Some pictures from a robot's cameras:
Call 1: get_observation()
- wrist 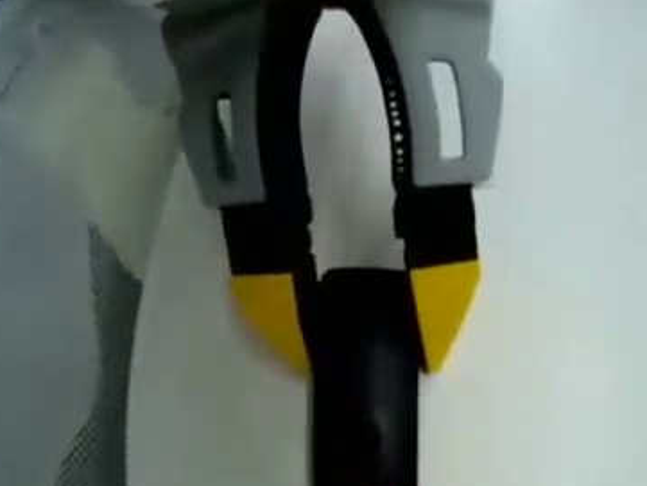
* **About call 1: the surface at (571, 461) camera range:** 0.109 meters
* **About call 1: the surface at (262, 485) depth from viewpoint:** 0.133 meters
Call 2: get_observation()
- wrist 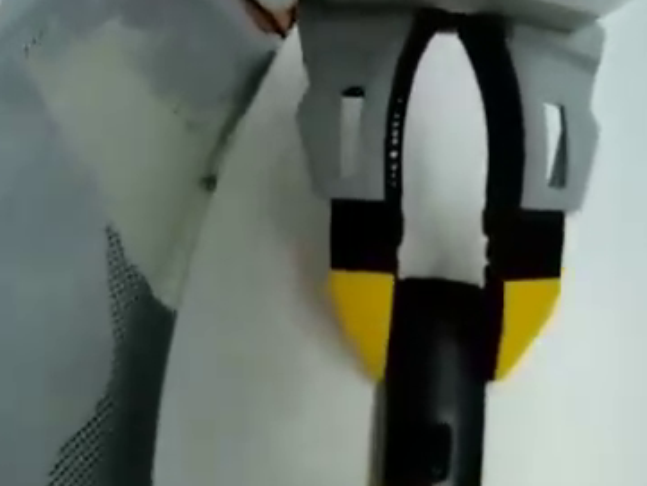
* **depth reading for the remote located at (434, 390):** 0.126 meters
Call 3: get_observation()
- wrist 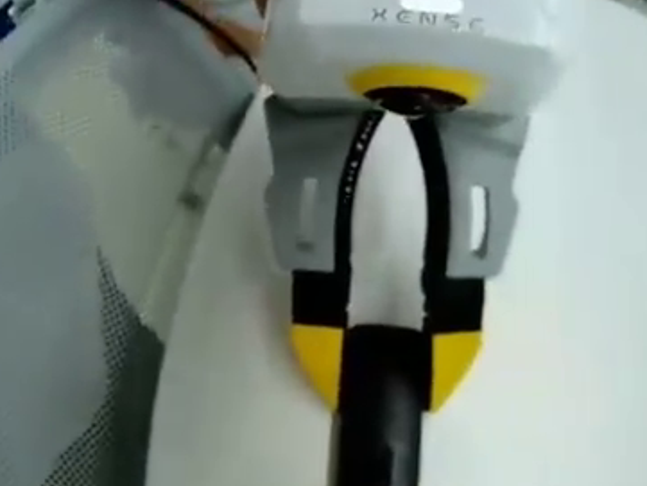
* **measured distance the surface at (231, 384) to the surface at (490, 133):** 0.164 meters
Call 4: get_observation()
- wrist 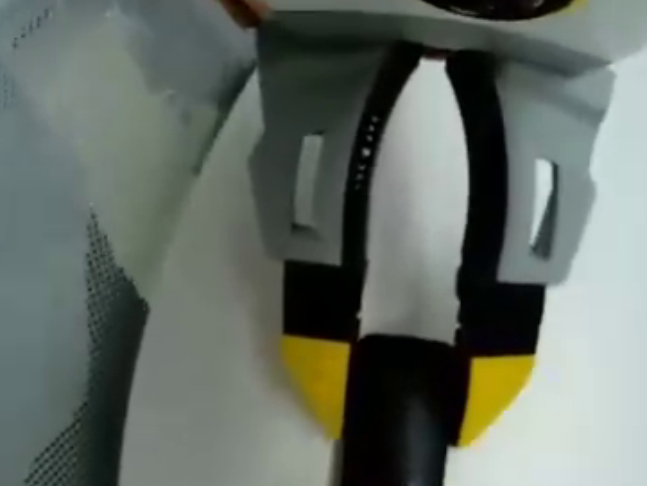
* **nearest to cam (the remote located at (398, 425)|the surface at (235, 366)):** the remote located at (398, 425)
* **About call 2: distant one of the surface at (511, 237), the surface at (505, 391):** the surface at (505, 391)
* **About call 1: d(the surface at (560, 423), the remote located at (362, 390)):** 0.083 meters
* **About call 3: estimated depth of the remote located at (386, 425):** 0.153 meters
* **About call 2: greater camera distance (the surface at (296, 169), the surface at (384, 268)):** the surface at (296, 169)
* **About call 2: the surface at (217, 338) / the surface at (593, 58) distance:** 0.181 meters
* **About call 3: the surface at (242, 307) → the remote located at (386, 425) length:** 0.098 meters
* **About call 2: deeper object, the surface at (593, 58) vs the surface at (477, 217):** the surface at (477, 217)
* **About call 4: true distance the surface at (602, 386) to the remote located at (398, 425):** 0.102 meters
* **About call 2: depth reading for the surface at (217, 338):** 0.163 meters
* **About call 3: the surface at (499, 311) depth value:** 0.191 meters
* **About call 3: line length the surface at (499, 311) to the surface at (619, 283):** 0.096 meters
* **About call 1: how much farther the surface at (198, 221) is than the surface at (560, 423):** 0.072 meters
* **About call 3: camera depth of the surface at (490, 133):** 0.121 meters
